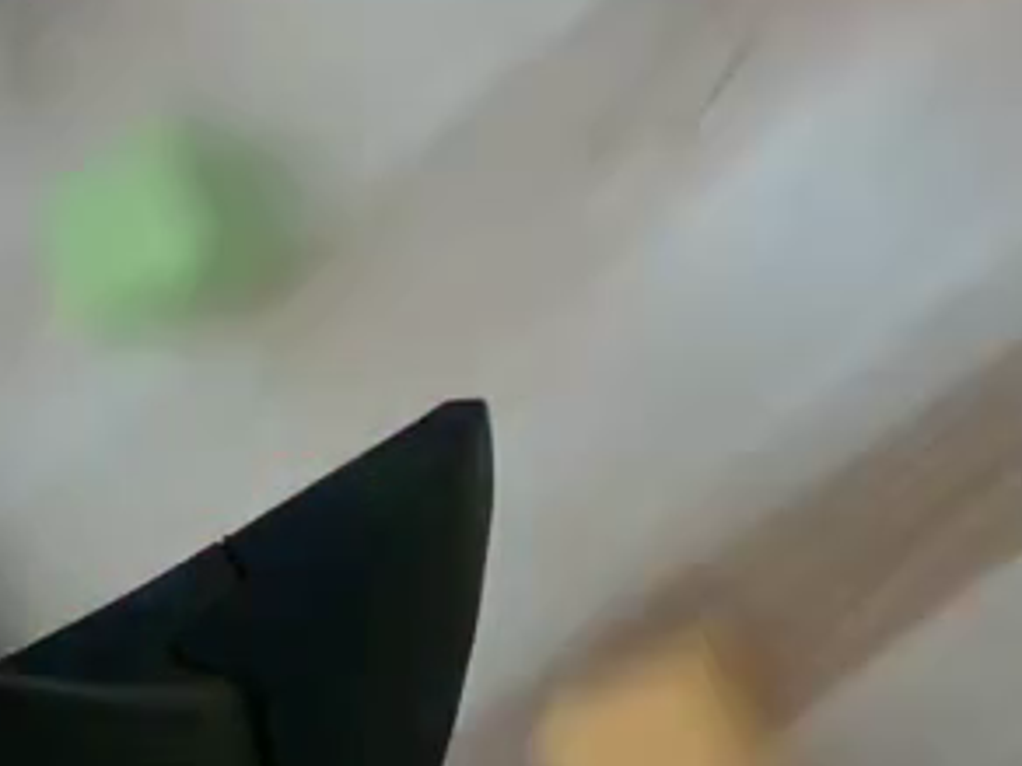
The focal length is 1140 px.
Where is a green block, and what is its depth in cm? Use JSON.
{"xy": [152, 232], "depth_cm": 20.0}
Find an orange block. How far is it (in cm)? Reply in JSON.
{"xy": [663, 750], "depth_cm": 18.0}
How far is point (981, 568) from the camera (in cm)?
20.1
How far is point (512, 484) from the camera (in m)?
0.216
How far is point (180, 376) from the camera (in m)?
0.229
